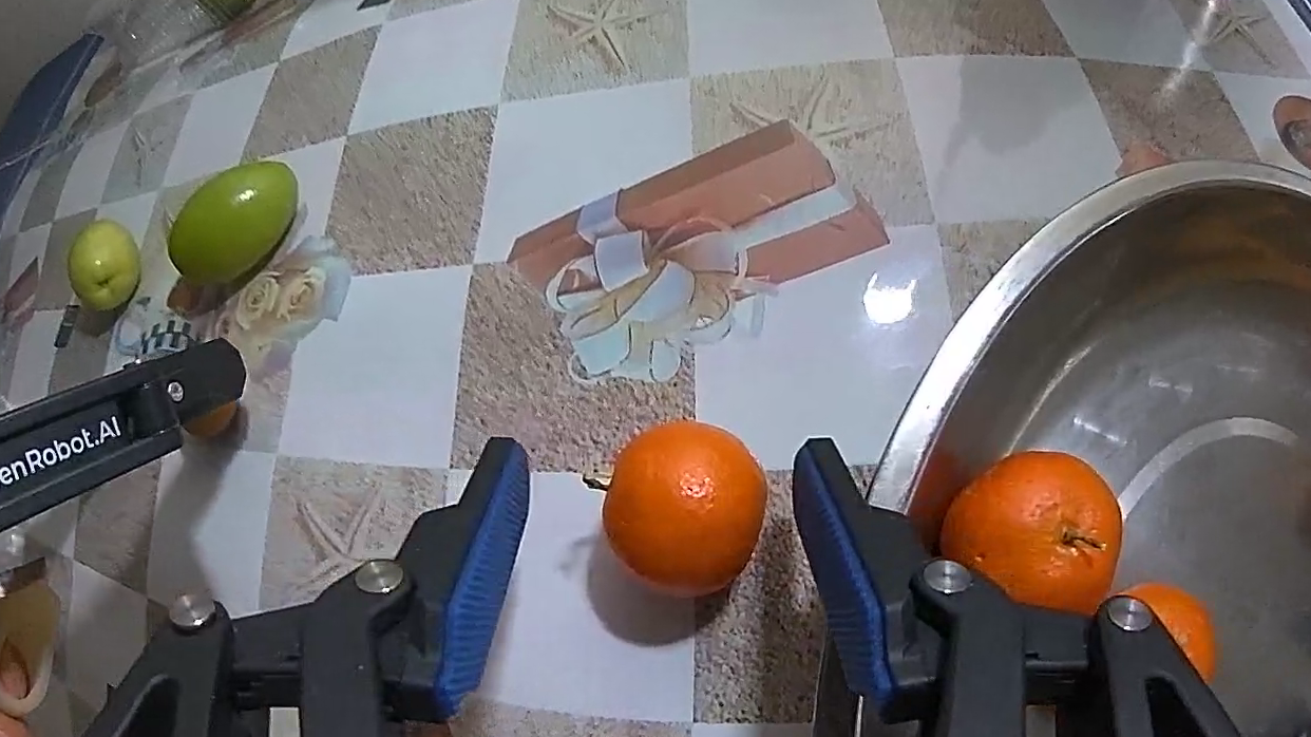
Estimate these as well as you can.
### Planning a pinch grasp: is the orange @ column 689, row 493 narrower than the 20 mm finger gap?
no

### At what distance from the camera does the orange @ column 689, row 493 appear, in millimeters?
115

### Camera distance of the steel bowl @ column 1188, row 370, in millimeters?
128

